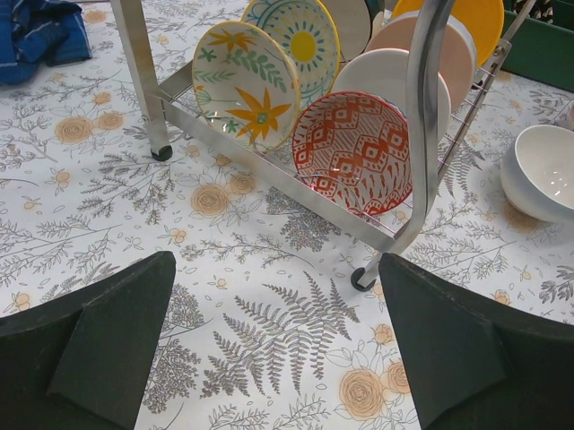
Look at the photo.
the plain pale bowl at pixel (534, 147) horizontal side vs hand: right
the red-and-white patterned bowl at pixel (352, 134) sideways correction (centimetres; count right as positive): +7
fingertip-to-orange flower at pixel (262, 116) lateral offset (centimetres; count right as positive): -2
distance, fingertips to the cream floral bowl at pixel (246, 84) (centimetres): 27
